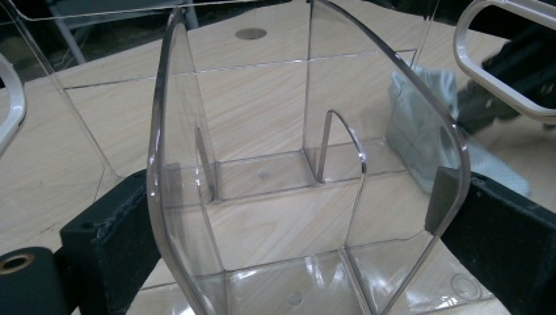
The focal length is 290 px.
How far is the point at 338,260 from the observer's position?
18.1cm

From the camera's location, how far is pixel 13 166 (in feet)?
0.820

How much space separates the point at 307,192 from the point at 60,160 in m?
0.221

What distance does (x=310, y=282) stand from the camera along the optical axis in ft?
0.565

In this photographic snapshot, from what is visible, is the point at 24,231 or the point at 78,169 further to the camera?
the point at 78,169

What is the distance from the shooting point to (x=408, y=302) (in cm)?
16.3

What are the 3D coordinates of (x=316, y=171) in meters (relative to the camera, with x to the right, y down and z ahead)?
(0.031, 0.011, 0.233)

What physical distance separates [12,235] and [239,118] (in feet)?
0.648

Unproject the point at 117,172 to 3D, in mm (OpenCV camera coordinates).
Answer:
(-138, 13, 242)

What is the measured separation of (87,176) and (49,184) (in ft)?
0.097

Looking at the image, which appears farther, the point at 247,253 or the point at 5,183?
the point at 5,183

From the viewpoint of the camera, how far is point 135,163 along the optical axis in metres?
0.249

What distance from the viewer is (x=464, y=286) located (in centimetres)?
16.8

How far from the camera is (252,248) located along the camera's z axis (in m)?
0.189

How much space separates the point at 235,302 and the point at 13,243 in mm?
163

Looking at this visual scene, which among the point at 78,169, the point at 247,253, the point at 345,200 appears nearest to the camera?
the point at 247,253

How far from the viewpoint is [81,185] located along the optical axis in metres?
0.232
